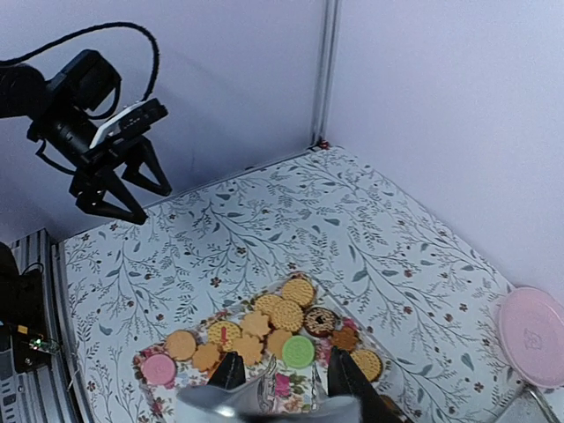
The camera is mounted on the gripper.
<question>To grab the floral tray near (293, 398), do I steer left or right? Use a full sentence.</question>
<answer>The side of the gripper that the floral tray near (293, 398) is on is the right.</answer>
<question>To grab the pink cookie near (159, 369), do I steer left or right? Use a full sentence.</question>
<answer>The side of the gripper that the pink cookie near (159, 369) is on is the left.</answer>
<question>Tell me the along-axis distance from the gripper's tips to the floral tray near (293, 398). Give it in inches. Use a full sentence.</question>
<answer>Looking down the gripper's axis, the fingertips are behind the floral tray near (293, 398) by 5.1 in.</answer>
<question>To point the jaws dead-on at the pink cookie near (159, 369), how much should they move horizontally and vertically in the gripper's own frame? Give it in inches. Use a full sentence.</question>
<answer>It's 6.3 in to the left and 9.5 in down in the gripper's frame.</answer>
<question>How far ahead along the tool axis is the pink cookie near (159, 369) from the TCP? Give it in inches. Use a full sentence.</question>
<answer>Ignoring sideways offset, the pink cookie near (159, 369) is ahead of the fingertips along the approach axis by 5.9 in.</answer>
